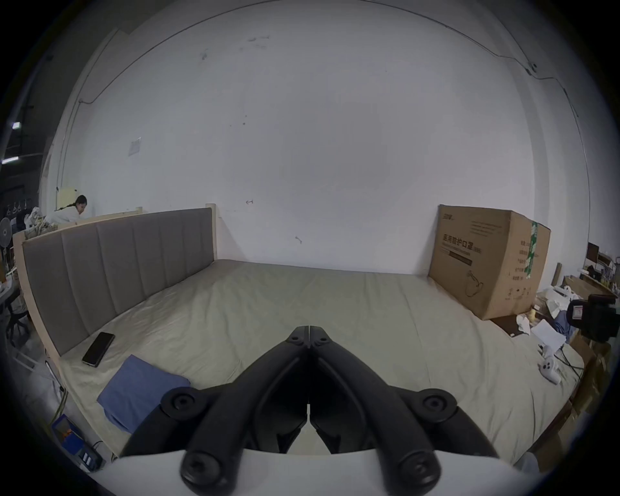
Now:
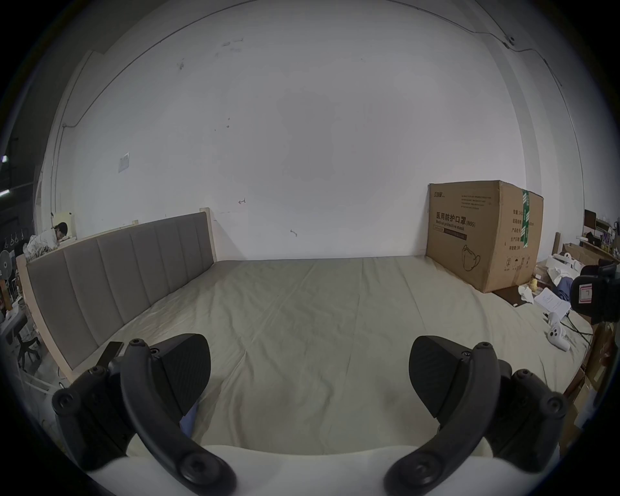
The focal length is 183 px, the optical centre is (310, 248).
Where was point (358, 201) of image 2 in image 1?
[367, 215]
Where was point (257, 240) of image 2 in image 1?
[260, 242]
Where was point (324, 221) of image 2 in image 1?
[331, 231]
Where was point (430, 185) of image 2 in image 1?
[440, 206]
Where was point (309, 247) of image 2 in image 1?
[313, 256]
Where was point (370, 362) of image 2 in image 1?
hidden
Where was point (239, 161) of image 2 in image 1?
[251, 161]
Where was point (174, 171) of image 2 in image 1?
[184, 162]
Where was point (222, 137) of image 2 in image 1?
[236, 134]
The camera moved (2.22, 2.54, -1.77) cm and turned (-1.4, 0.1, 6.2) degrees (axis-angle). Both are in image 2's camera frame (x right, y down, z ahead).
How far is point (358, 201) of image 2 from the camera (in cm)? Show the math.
Same point in image 1: (367, 215)
Lens distortion: small
With the camera's turn undone = (367, 215) rotated by (1.4, -0.1, -6.2) degrees = (363, 204)
Disparity in x = 363 − 358 = 5 px, too small to triangulate
Estimated depth ≈ 110.0 cm
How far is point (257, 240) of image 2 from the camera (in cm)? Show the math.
Same point in image 1: (260, 242)
Lens distortion: small
With the camera's turn undone = (260, 242) rotated by (1.4, -0.1, -6.2) degrees = (259, 243)
Disparity in y = 243 − 240 = 3 px, too small to triangulate
Estimated depth ≈ 119.3 cm
